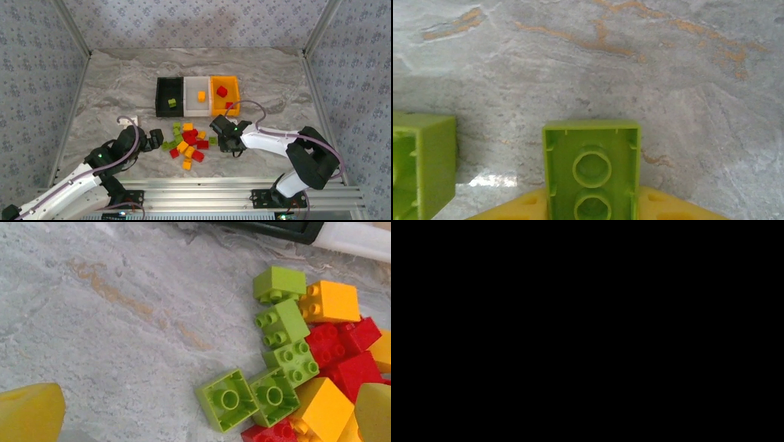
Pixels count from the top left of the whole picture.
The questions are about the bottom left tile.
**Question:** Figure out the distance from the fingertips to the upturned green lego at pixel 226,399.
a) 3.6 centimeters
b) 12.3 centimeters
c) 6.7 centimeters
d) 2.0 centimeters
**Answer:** b

